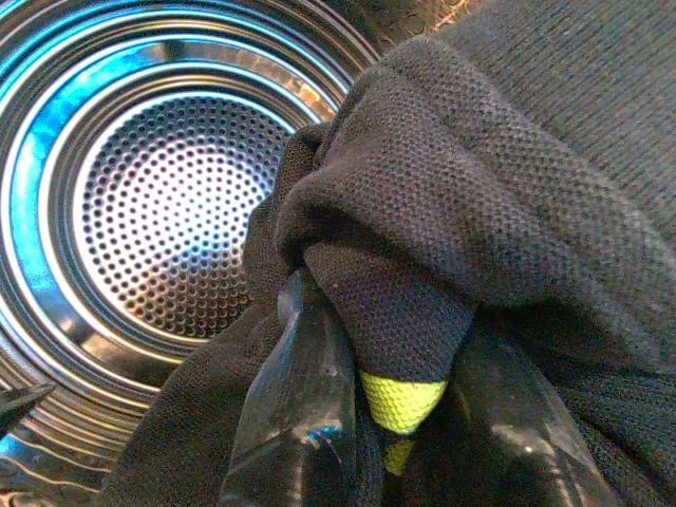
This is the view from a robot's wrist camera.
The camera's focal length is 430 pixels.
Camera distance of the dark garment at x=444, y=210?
Close to 5.7 cm.

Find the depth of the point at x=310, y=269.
Roughly 7.5 cm.

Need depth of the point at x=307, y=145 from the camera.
The depth is 10.4 cm.

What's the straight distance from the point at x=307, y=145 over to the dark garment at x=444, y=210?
The distance is about 5.6 cm.

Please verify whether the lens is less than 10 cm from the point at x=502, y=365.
Yes.

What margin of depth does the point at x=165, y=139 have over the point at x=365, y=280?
43.3 cm, approximately.

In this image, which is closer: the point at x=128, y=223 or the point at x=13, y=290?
The nearer one is the point at x=13, y=290.

